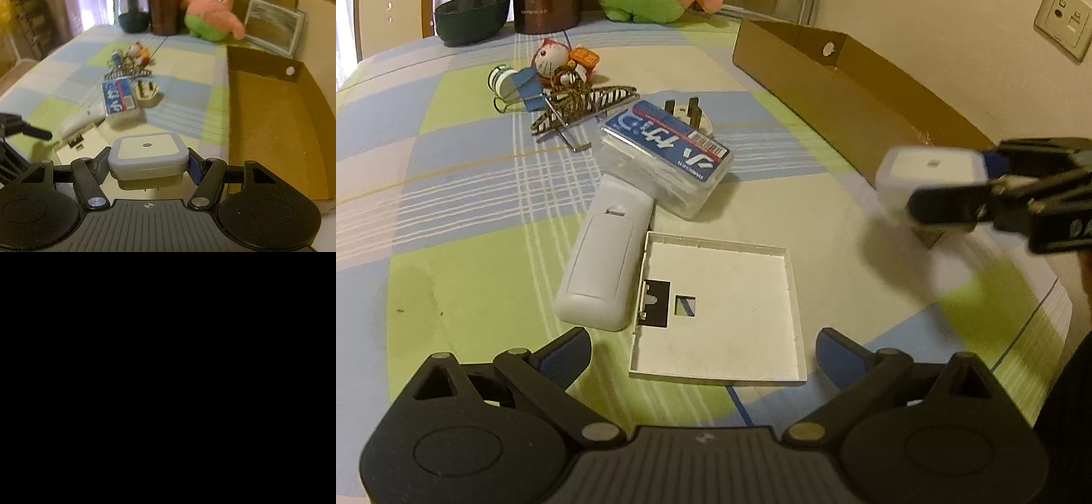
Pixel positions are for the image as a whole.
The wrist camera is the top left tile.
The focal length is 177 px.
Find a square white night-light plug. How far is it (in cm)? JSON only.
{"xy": [148, 154], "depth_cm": 11.4}
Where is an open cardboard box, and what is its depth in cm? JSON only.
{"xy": [278, 124], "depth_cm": 25.4}
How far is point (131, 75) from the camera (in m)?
0.399
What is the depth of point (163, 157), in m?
0.108
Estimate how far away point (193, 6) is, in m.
0.478
